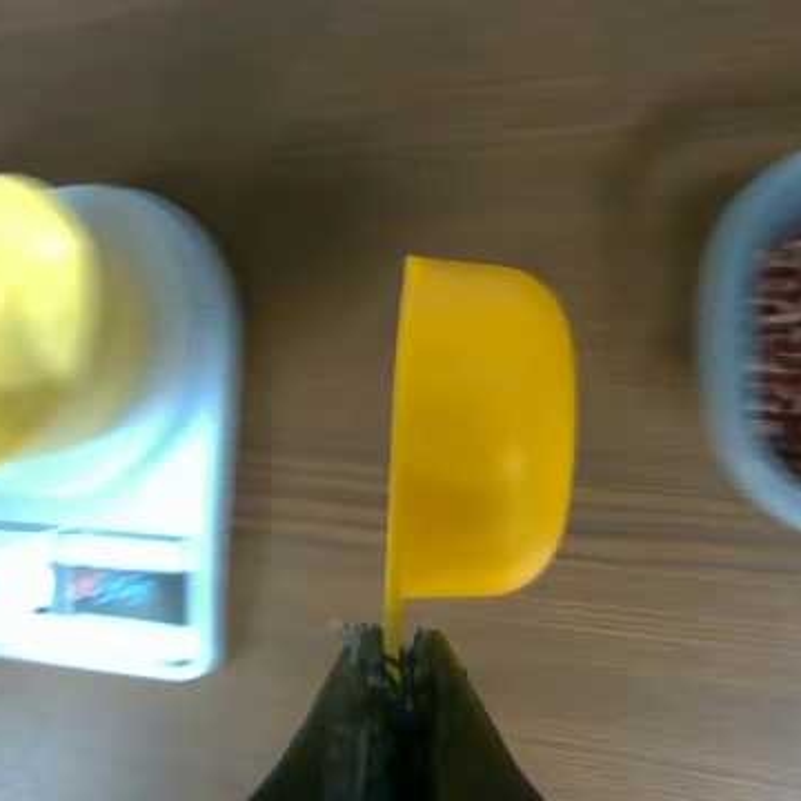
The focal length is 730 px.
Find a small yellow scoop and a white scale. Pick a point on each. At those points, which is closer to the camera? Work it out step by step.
Small yellow scoop: at (486, 374), depth ≈ 10.3 cm
White scale: at (74, 535), depth ≈ 32.7 cm
Compare the depths: 10.3 < 32.7
Closer: small yellow scoop
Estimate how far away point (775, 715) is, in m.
0.257
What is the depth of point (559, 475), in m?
0.106
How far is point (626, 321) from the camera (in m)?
0.292
